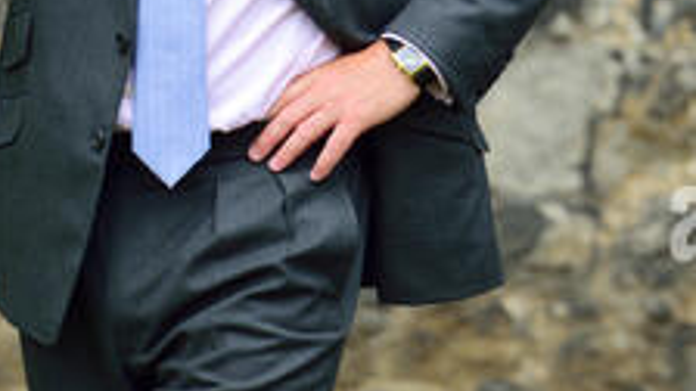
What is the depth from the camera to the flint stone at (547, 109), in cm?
877.3
